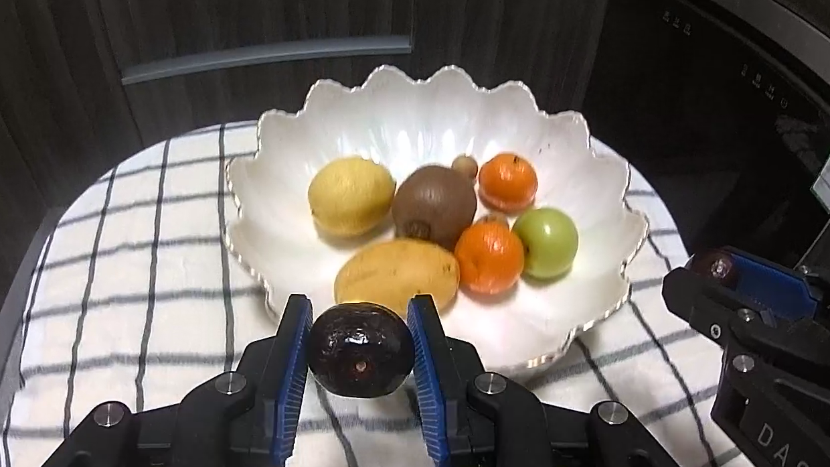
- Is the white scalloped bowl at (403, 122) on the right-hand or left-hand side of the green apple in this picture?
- left
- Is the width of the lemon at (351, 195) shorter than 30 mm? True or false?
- false
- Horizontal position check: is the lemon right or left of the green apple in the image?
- left
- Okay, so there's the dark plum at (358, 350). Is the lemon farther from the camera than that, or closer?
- farther
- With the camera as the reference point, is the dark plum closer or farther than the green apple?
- closer
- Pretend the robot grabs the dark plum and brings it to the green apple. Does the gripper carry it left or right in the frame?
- right
